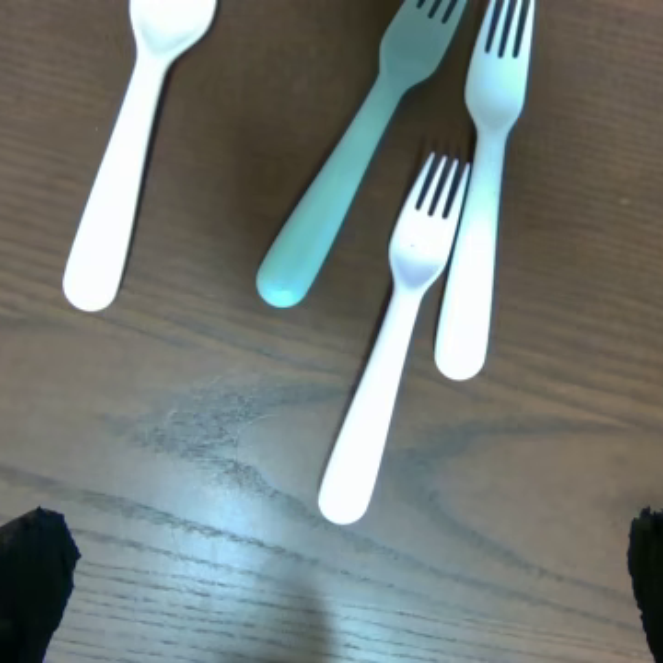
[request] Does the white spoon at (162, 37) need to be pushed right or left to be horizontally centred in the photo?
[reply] right
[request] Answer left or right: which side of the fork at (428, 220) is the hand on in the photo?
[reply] left
